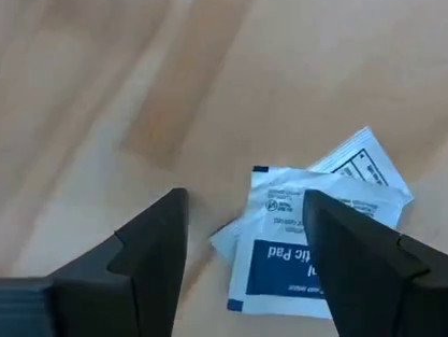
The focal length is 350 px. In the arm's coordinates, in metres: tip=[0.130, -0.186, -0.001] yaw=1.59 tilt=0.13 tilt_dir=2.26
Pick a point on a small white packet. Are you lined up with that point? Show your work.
Small white packet: at (275, 283)
Going straight down, the gripper lands at: (247, 198)
Gap right in the image ≈ 0.011 m
Gap up in the image ≈ -0.033 m
Image right, in the arm's axes = (cos(yaw), sin(yaw)) = (cos(1.59), sin(1.59)) = (-0.019, 1.000)
Image up, in the arm's axes = (-sin(yaw), cos(yaw)) = (-1.000, -0.019)
Move = gap right × image right + gap up × image up = 0.011 × (-0.019, 1.000) + (-0.033) × (-1.000, -0.019) = (0.033, 0.012) m
Target = tip + move = (0.130, -0.186) + (0.033, 0.012) = (0.163, -0.174) m
Distance to move = √(0.033² + 0.012²) = 0.035 m
Lined up (within 0.02 m)? 0.035 ≥ 0.02, so no
